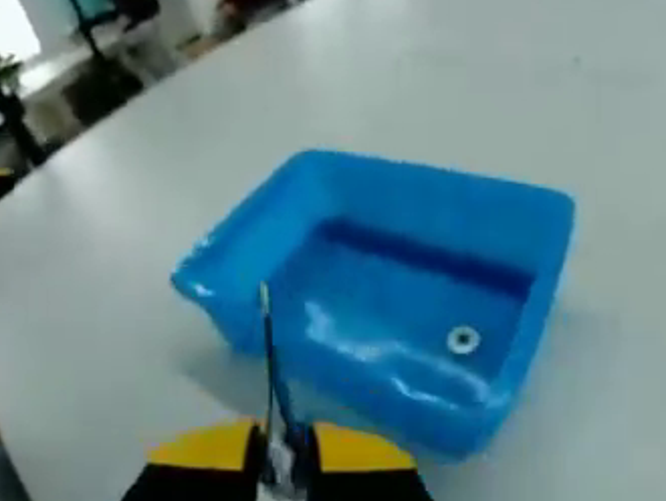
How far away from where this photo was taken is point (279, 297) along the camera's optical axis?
248mm

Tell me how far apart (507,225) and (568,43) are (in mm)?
381

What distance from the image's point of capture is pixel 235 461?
79 millimetres

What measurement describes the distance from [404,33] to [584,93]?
0.316m

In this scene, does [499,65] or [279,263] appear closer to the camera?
[279,263]

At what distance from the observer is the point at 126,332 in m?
0.260

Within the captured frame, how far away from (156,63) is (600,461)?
2.311 meters

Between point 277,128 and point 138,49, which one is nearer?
point 277,128

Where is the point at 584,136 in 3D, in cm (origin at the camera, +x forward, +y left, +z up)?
(29.2, -20.4, 8.5)

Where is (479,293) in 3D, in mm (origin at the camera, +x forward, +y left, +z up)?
(216, -77, -23)

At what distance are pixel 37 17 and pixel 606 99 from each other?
14.225 ft

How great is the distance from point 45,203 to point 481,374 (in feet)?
1.734

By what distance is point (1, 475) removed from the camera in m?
0.182

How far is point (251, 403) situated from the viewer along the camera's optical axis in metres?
0.204

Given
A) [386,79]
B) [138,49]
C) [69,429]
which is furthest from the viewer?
[138,49]

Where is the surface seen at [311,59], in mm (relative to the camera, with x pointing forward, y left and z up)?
(565, 25, 270)

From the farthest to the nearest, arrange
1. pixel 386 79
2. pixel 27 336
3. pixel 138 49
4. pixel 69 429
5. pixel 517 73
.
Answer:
pixel 138 49, pixel 386 79, pixel 517 73, pixel 27 336, pixel 69 429

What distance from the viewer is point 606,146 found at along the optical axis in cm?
27.7

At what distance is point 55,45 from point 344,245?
4238 millimetres

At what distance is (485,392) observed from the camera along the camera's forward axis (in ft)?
0.577

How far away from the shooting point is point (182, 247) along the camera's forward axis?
12.32 inches

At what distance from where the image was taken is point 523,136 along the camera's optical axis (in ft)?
1.022

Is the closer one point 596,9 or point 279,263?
point 279,263
